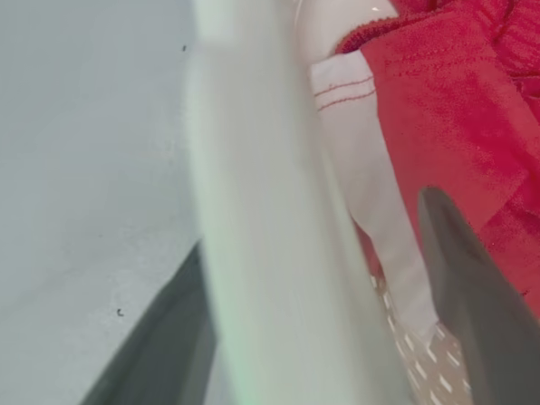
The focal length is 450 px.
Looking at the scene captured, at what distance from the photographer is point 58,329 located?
227 millimetres

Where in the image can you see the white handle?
[249, 132]

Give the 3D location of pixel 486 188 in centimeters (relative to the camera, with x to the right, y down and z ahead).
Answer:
(8.4, -0.5, 16.2)

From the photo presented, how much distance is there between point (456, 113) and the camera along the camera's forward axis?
0.524 feet

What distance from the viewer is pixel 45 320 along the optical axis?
227 mm

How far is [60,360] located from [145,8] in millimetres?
163

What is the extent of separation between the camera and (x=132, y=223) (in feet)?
0.704

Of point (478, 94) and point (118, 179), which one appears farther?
point (118, 179)

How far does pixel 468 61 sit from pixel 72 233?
18.5cm

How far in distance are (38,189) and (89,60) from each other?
0.061 metres

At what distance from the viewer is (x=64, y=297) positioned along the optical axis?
22.4 centimetres

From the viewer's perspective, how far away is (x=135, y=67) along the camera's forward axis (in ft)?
0.642

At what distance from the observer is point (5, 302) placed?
0.226 metres

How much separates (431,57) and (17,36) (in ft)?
0.545

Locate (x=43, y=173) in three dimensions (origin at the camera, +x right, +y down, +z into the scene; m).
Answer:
(-0.096, -0.013, 0.209)

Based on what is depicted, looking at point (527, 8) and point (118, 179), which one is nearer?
point (527, 8)

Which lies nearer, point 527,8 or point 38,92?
point 527,8

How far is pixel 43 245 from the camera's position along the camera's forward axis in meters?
0.219
